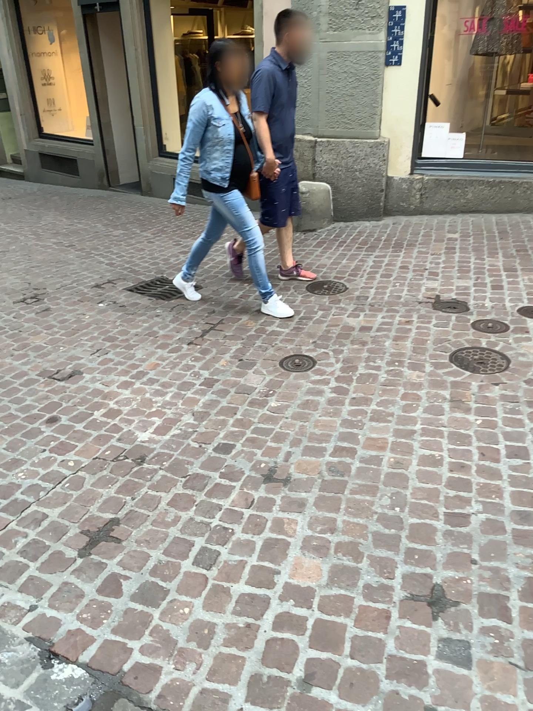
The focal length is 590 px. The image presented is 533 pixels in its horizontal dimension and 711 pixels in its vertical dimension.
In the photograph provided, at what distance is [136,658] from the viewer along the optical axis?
5.33 ft

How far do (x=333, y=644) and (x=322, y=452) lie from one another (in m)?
0.89

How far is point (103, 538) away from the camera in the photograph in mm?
2035

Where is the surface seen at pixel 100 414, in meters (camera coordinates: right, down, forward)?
(-0.78, 0.31, 2.80)

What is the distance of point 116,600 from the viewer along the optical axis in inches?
70.9

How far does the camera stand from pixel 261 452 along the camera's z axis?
2463 mm

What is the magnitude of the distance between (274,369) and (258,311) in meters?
0.87

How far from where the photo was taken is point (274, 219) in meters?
4.15

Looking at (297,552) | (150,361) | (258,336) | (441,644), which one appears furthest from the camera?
(258,336)

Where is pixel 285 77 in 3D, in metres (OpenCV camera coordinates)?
(0.13, -1.75, 3.85)

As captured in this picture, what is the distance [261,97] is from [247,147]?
1.17ft

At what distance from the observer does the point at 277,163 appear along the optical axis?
3.98 meters

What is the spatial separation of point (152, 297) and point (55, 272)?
3.80 feet

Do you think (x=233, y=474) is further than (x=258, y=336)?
No

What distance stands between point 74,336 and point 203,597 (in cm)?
229

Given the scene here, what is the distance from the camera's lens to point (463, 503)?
2.10 metres

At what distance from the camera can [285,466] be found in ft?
7.76

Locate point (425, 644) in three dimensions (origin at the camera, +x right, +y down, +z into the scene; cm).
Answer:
(43, 80, 160)

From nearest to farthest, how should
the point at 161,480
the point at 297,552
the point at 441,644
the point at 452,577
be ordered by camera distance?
the point at 441,644 < the point at 452,577 < the point at 297,552 < the point at 161,480

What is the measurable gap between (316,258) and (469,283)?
4.09ft

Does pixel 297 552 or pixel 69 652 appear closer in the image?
pixel 69 652

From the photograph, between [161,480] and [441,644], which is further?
[161,480]

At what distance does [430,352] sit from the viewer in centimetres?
316
